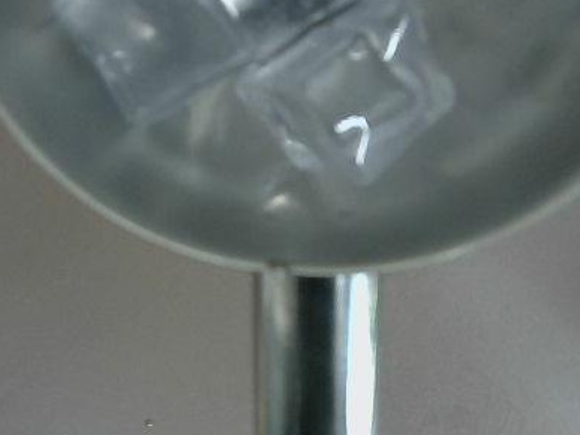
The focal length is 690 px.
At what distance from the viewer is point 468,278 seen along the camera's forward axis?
33.5 cm

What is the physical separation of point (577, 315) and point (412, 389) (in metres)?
0.09

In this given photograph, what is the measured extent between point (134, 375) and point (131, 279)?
2.24 inches

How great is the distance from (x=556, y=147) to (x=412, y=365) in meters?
0.17

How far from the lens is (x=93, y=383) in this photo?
0.34 metres

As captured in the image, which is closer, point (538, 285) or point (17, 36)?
point (17, 36)

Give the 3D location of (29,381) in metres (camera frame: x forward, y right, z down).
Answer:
(0.335, -0.128, 0.081)

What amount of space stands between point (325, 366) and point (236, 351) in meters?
0.22

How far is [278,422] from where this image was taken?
0.397 ft

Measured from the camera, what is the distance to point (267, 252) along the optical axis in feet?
0.59

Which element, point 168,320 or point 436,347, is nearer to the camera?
point 168,320

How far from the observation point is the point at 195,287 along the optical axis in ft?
1.05

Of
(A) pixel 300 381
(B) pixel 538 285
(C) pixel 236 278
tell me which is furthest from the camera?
(B) pixel 538 285

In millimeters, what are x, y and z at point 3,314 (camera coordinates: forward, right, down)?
(314, -133, 45)

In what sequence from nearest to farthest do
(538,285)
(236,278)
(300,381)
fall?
(300,381) < (236,278) < (538,285)

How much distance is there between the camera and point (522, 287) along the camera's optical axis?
13.41 inches

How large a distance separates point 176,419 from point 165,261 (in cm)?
9.6

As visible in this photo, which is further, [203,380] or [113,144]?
[203,380]

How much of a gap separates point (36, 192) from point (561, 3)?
20.9cm

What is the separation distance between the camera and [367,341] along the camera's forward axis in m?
0.15

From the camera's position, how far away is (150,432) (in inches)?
14.15

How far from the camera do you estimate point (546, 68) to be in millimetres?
212

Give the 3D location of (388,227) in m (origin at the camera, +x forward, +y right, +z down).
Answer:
(0.194, 0.027, 0.003)
